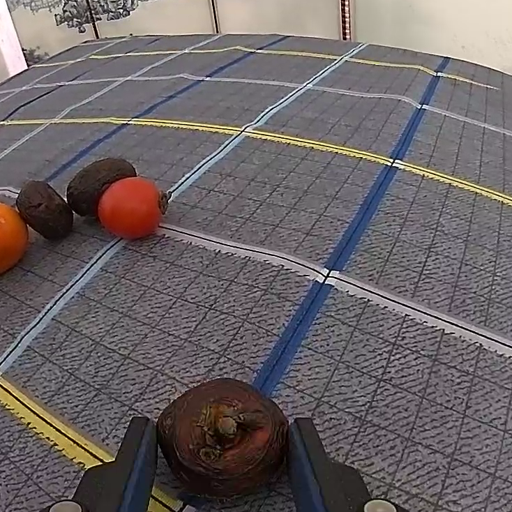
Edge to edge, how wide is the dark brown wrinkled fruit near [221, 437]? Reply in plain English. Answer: To grasp the dark brown wrinkled fruit near [221, 437], the gripper must open about 1.3 inches.
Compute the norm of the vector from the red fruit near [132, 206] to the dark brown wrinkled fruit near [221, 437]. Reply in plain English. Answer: The Euclidean distance from the red fruit near [132, 206] to the dark brown wrinkled fruit near [221, 437] measures 4.8 inches.
